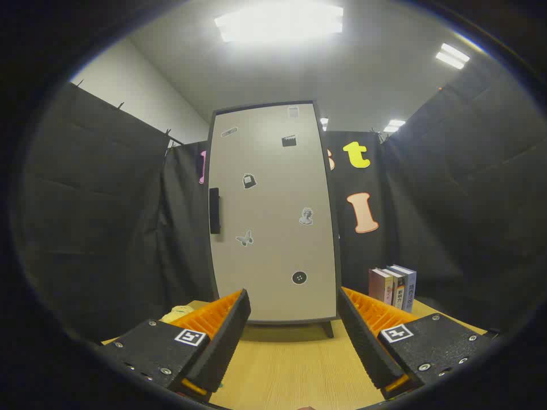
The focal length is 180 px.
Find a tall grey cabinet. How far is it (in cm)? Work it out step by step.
Pixel: (273, 216)
Opposite edges: (209, 228), (335, 217)
Size in pixels = √((335 − 209)² + (228 − 217)²) = 126 px
True size ≈ 33.3 cm
Depth = focal length × true size / size in pixels = 180 × 33.3 / 126 = 47.6 cm
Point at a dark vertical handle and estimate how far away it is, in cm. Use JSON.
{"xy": [215, 210], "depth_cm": 45.8}
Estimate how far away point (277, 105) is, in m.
0.528
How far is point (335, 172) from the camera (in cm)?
123.8
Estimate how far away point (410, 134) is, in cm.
84.6
